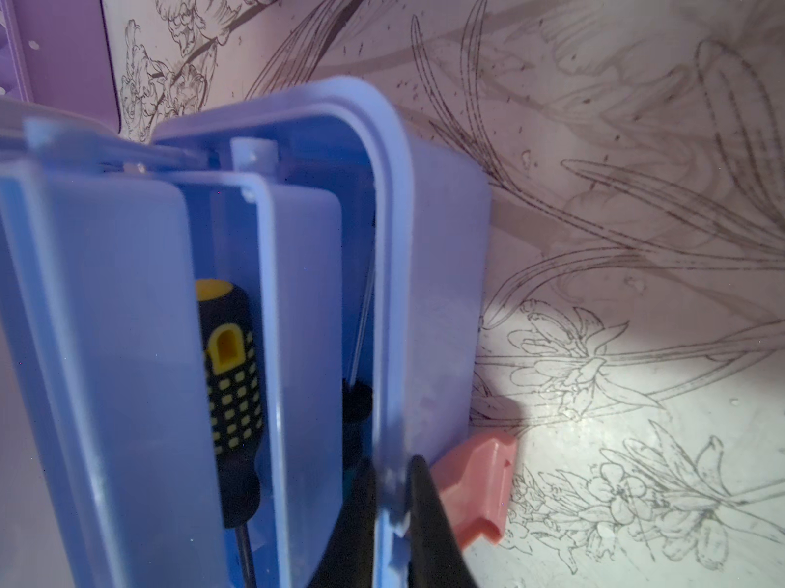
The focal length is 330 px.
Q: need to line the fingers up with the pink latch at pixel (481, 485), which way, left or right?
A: Right
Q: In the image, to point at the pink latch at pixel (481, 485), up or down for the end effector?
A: Down
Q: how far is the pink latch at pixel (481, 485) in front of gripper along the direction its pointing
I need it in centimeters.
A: ~2.2 centimeters
